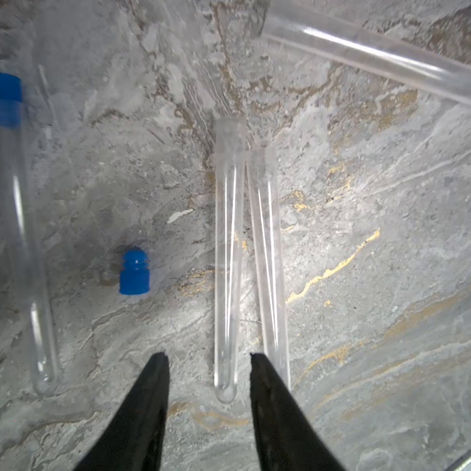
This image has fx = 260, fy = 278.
<question>In this wrist-cam shot, is the test tube at (0, 89) on the left or the right side of the fingers?</question>
<answer>Left</answer>
<question>What is the up/down distance the TCP must travel in the tool frame to align with the blue stopper at (134, 277)?</question>
<answer>Up by 0.2 cm</answer>
<question>Is the test tube at (0, 89) still farther away than 5.2 cm along the line the tool tip is pointing? Write 1 for yes and 0 for no.</question>
<answer>1</answer>
<question>How far should the hand move laterally to line up with the blue stopper at (134, 277)?</question>
<answer>Left by 4.1 cm</answer>
